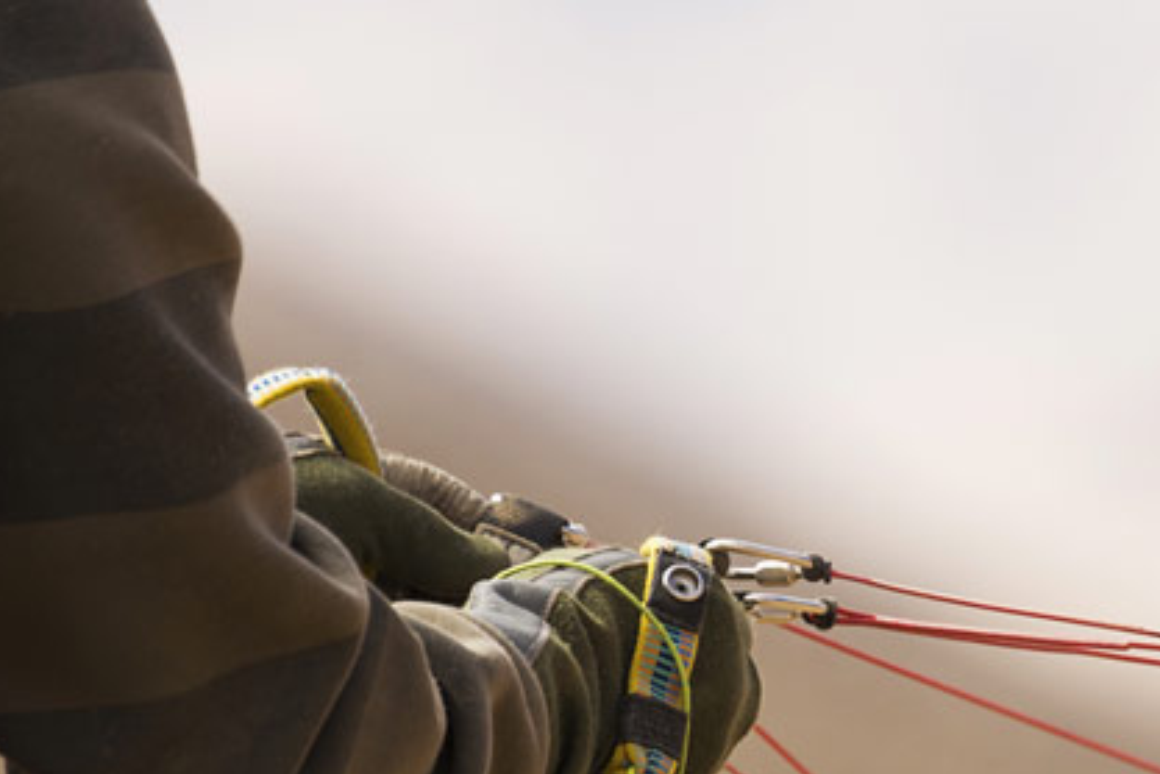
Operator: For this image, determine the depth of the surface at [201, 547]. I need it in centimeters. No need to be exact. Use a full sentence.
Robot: The surface at [201, 547] appears at a camera distance of 73 centimeters.
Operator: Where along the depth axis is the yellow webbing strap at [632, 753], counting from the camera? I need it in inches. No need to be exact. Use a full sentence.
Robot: From the lens, the yellow webbing strap at [632, 753] is about 38 inches away.
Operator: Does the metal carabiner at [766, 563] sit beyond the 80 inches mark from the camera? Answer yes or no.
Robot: No
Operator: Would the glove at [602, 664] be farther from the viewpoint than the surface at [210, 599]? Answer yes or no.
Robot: Yes
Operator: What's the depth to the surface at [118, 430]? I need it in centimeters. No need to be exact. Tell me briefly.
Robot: The surface at [118, 430] sits 72 centimeters from the camera.
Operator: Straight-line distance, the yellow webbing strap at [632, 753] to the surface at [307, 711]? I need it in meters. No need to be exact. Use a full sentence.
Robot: A straight line from the yellow webbing strap at [632, 753] to the surface at [307, 711] would be 0.23 meters long.
